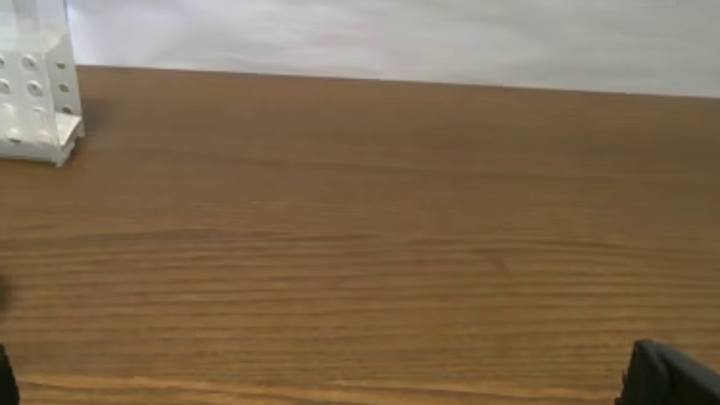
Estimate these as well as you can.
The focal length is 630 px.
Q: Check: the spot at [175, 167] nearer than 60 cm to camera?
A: Yep
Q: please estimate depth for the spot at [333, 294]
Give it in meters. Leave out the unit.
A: 0.368
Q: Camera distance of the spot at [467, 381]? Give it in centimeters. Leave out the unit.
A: 32.7
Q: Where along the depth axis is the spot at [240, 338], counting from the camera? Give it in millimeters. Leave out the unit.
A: 331
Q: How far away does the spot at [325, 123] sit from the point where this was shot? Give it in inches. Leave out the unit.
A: 21.5
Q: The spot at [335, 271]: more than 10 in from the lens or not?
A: Yep
